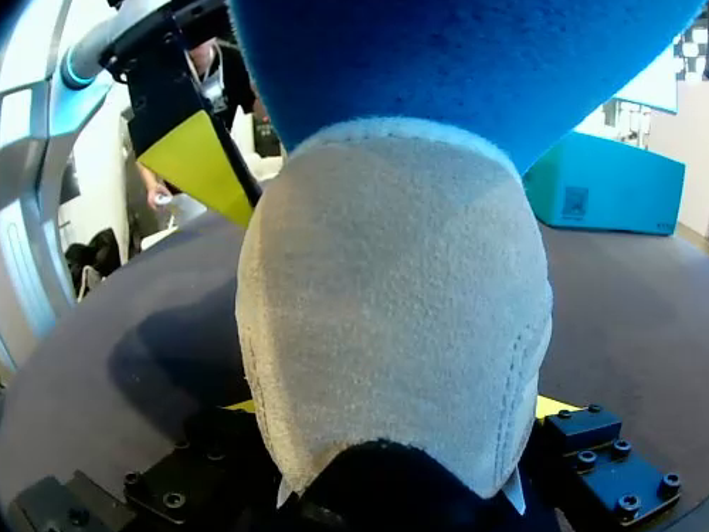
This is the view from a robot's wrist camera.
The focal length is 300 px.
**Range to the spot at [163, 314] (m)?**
approx. 0.235 m

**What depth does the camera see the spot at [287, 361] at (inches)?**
approx. 2.1 in

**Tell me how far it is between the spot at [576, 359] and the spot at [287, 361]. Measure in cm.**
approx. 17.2 cm

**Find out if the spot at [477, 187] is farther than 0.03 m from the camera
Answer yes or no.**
yes

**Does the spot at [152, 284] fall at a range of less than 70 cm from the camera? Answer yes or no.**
yes

